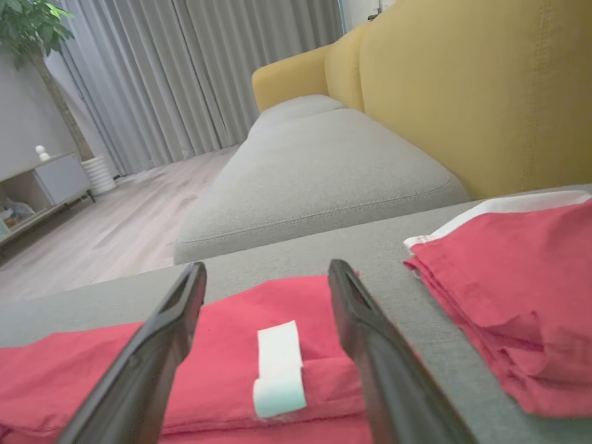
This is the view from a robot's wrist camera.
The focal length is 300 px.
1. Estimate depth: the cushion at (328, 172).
24.1 in
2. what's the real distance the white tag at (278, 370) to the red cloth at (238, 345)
2.0 in
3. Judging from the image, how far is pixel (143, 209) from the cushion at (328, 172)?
72.4 in
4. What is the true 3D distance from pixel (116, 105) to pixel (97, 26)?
30.3 in
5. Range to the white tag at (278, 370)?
6.1 in
